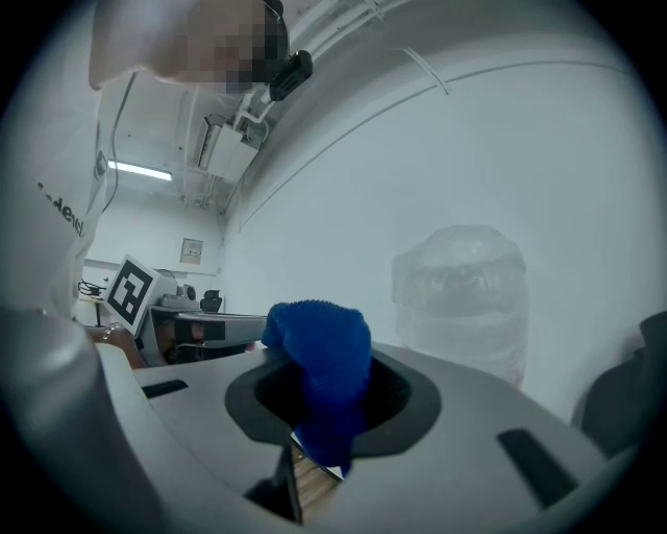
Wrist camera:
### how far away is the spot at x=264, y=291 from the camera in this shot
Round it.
1.2 m

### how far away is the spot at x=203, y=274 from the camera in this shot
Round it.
2.8 m

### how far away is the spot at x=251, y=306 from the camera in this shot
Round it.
1.4 m

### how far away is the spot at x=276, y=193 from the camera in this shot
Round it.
1.2 m

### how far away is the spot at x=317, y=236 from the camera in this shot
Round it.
0.8 m

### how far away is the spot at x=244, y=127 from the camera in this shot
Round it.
1.2 m

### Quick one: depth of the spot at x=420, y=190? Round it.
0.5 m

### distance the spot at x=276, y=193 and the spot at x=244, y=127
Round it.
1.0 m

